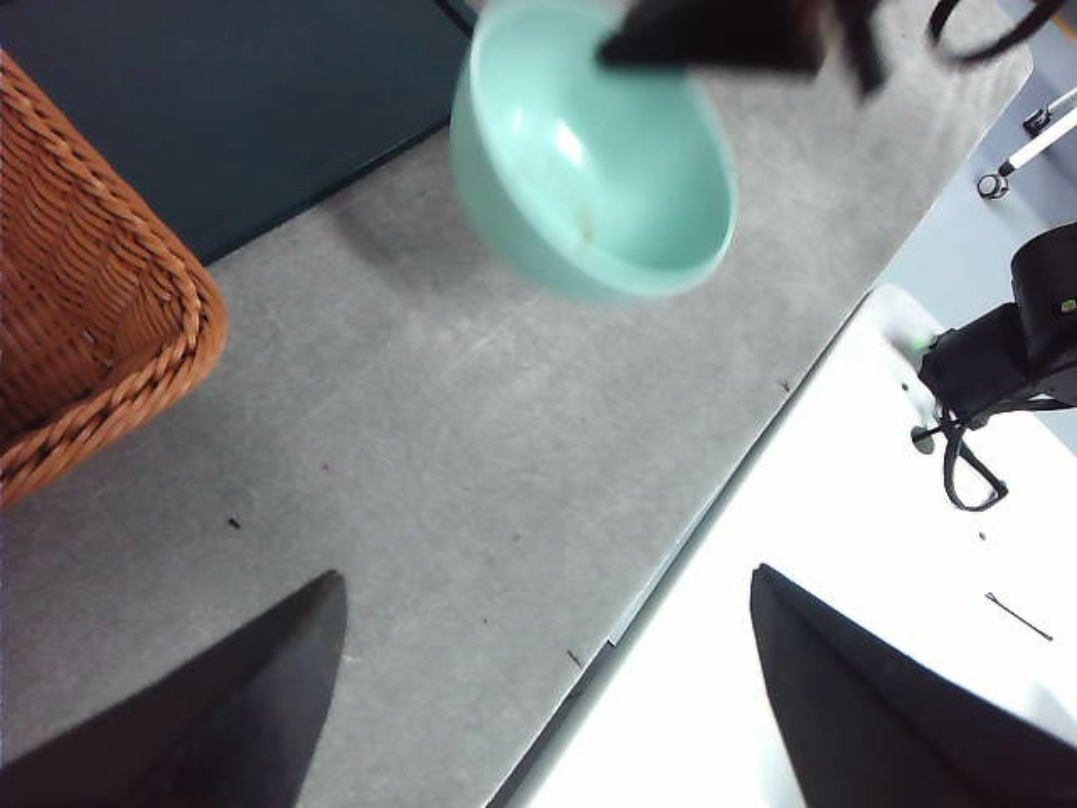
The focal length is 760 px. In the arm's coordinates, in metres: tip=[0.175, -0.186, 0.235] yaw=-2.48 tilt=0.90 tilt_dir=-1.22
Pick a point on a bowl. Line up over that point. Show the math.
Bowl: at (598, 152)
Where the gripper would land: (360, 720)
Offset right in the image: about 0.077 m
Offset up in the image: about 0.255 m
Image right, in the arm's axes = (cos(yaw), sin(yaw)) = (cos(-2.48), sin(-2.48)) = (-0.789, -0.614)
Image up, in the arm's axes = (-sin(yaw), cos(yaw)) = (0.614, -0.789)
Move = offset right * image right + offset up * image up = 0.077 * (-0.789, -0.614) + 0.255 * (0.614, -0.789) = (0.096, -0.248) m
Target = tip + move = (0.175, -0.186) + (0.096, -0.248) = (0.271, -0.434) m
Distance to move = sqrt(0.096^2 + (-0.248)^2) = 0.266 m
Already lined up (within 0.02 m)? 0.266 >= 0.02, so no
